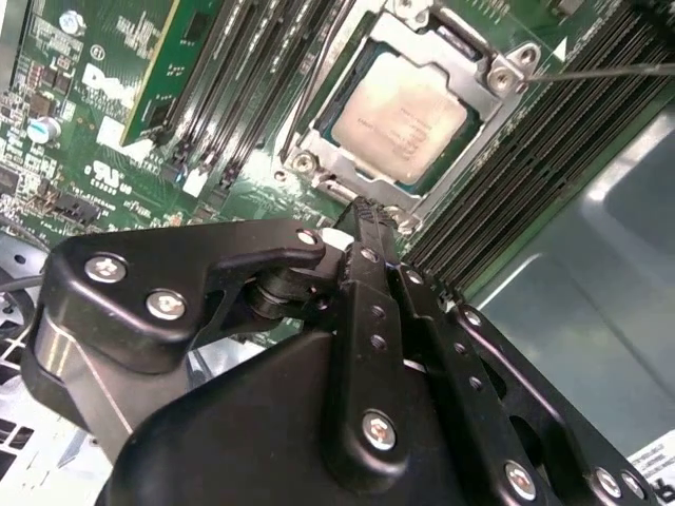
straight-line distance the green card @ (174, 64) to the cpu cover @ (316, 134) = 5.6 cm.
more distant of the point at (651, 116) / the green card @ (174, 64) = The point at (651, 116).
the point at (604, 364) depth from viewpoint = 14.6 cm.
the point at (50, 425) depth = 20.4 cm.
spatial distance the point at (651, 116) to the point at (244, 255) = 18.0 cm.
estimated depth of the cpu cover @ (316, 134) = 16.7 cm.
the point at (244, 255) camera range = 9.4 cm.
the point at (441, 268) depth from viewpoint = 20.7 cm.
